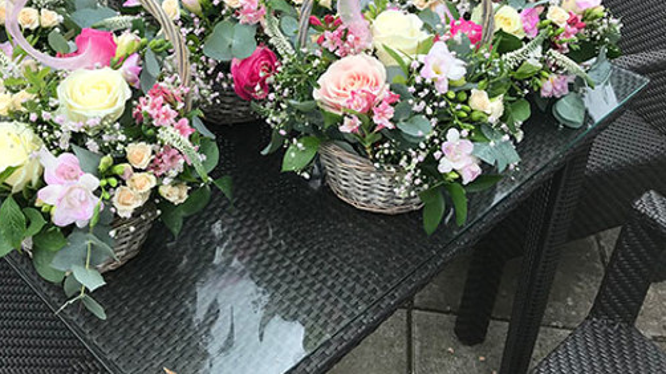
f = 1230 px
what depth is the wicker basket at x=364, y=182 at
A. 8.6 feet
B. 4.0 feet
B.
